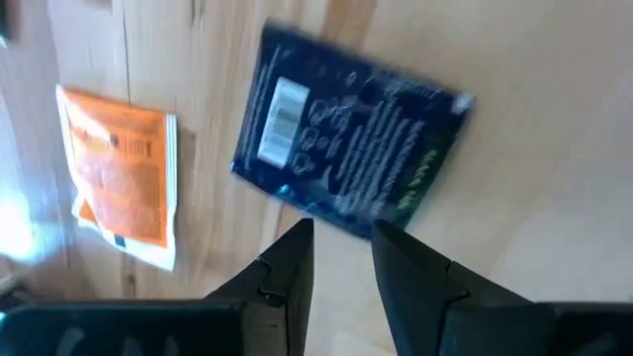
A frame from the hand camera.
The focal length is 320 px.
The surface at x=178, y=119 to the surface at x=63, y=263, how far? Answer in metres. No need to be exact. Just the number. 0.15
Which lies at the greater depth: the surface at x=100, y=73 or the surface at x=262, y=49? surface at x=100, y=73
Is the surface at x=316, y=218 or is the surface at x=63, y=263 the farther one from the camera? surface at x=63, y=263
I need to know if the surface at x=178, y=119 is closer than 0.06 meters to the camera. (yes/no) no
